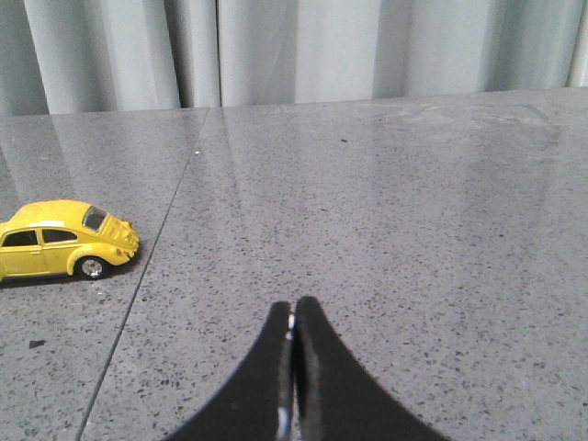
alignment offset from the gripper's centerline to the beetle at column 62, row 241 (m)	left: 0.140 / down: 0.041
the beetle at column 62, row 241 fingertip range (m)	0.207
